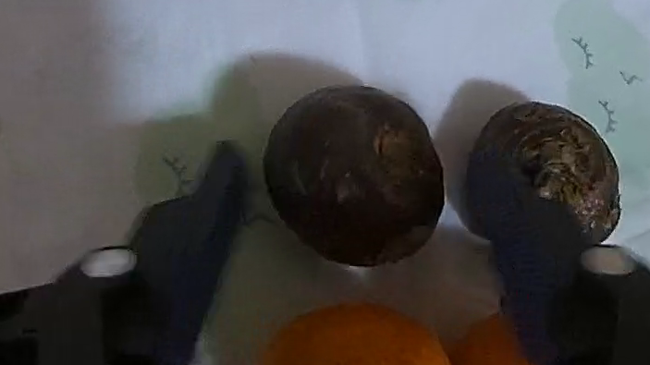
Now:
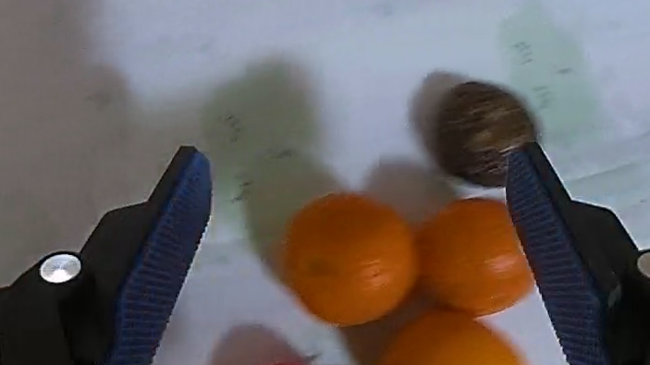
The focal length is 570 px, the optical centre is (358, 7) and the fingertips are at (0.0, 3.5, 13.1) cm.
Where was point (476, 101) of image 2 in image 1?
[541, 139]
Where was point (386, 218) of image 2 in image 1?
[409, 331]
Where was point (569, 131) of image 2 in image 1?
[640, 163]
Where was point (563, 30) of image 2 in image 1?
[627, 21]
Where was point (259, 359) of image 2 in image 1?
out of view
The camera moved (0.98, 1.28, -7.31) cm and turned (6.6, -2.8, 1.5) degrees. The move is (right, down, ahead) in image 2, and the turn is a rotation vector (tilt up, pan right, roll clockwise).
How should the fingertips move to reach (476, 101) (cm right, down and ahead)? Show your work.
Match in image 1: (541, 139)
Lens distortion: small
With the camera's turn undone = (541, 139) rotated by (-6.6, 2.8, -1.5) degrees = (584, 208)
Disparity in x = 584 - 476 = 108 px
Pixels from centre = 584 - 358 = 226 px
Depth = (focal length * move right - pixels from centre * move ahead) / disparity = (570 * 0.98 - 226 * (-7.31)) / 108 = (558.6 - (-1652.06)) / 108 = 2210.66 / 108 = 20.5 cm
Right of the camera ≈ 4.4 cm
Down from the camera ≈ 3.4 cm
From the fingertips = (right, down, depth) - fingertips = (4.4, 3.4, 20.5) - (0.0, 3.5, 13.1) = (4.4, -0.1, 7.4) cm
Would the fingertips close on that exact spot? no
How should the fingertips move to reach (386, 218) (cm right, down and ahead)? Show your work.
Match in image 1: (409, 331)
Lens distortion: too large to triangulate
Depth ≈ 15.0 cm
Right of the camera ≈ 0.8 cm
Down from the camera ≈ 5.8 cm
From the fingertips = (right, down, depth) - fingertips = (0.8, 5.8, 15.0) - (0.0, 3.5, 13.1) = (0.8, 2.3, 1.9) cm
Would the fingertips close on that exact spot? no
